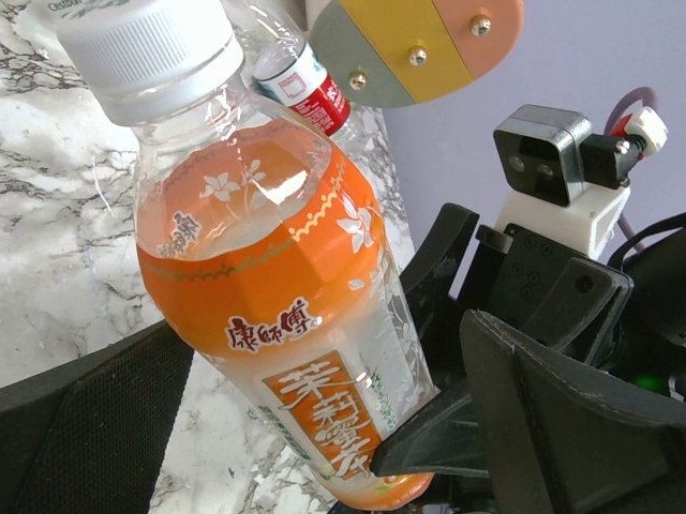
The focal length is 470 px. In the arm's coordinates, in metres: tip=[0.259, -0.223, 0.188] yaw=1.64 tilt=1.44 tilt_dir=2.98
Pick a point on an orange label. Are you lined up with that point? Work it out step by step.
Orange label: at (315, 390)
Spot straight below the gripper: (326, 320)
Offset right in the picture ~ -0.005 m
Offset up in the picture ~ -0.023 m
Picture right, in the arm's axes = (cos(yaw), sin(yaw)) = (cos(1.64), sin(1.64)) = (-0.069, 0.998)
Picture up, in the arm's axes = (-sin(yaw), cos(yaw)) = (-0.998, -0.069)
Move = offset right * picture right + offset up * picture up = -0.005 * (-0.069, 0.998) + (-0.023) * (-0.998, -0.069) = (0.023, -0.003) m
Target = tip + move = (0.259, -0.223) + (0.023, -0.003) = (0.282, -0.226) m
Distance to move = sqrt(0.023**2 + (-0.003)**2) = 0.023 m
Lined up (within 0.02 m)? 0.023 >= 0.02, so no
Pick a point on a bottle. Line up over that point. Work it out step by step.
Bottle: at (270, 278)
Spot straight below the gripper: (326, 320)
Offset right in the picture ~ -0.048 m
Offset up in the picture ~ -0.006 m, ignoring height (the point only appears above the landing spot because of the viewpoint)
Picture right, in the arm's axes = (cos(yaw), sin(yaw)) = (cos(1.64), sin(1.64)) = (-0.069, 0.998)
Picture up, in the arm's axes = (-sin(yaw), cos(yaw)) = (-0.998, -0.069)
Move = offset right * picture right + offset up * picture up = -0.048 * (-0.069, 0.998) + (-0.006) * (-0.998, -0.069) = (0.009, -0.047) m
Target = tip + move = (0.259, -0.223) + (0.009, -0.047) = (0.268, -0.270) m
Distance to move = sqrt(0.009**2 + (-0.047)**2) = 0.048 m
Lined up before the move (within 0.02 m)? 0.048 >= 0.02, so no
